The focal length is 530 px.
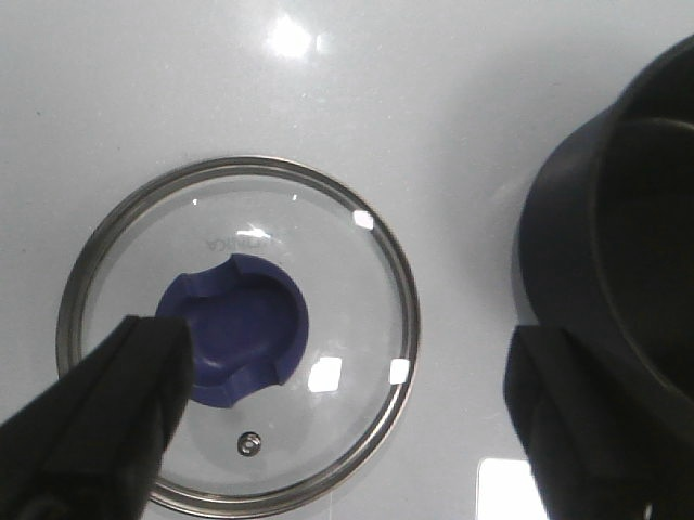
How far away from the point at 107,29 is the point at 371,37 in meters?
0.143

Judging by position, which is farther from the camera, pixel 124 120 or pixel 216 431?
pixel 124 120

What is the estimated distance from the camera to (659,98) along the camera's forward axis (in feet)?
0.878

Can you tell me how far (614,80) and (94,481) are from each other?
0.321 meters

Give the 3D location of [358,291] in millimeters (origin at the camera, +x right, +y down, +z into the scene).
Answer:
(5, 29, 278)

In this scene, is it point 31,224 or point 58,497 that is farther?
point 31,224

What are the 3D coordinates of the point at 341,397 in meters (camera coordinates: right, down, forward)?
(-0.003, 0.081, 0.268)

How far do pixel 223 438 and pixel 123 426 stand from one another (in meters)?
0.200

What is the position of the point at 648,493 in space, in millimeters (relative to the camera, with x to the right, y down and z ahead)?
(40, 35, 72)

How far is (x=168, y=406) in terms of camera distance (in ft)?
0.308

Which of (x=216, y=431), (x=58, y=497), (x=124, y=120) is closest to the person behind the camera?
(x=58, y=497)

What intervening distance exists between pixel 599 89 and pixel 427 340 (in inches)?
6.79

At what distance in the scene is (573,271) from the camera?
0.215m

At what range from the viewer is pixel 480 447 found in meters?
0.269

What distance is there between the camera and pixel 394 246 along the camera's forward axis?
27.9 centimetres

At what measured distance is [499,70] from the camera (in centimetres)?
30.1

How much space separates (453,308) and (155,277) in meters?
0.155

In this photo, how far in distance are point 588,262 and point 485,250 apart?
0.088m

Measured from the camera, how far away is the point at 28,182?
0.275m

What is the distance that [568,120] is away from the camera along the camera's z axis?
0.301 metres

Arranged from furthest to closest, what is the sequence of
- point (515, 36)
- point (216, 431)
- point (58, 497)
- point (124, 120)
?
1. point (515, 36)
2. point (124, 120)
3. point (216, 431)
4. point (58, 497)

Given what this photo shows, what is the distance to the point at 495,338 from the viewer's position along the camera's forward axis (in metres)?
0.278

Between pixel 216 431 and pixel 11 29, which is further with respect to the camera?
pixel 11 29
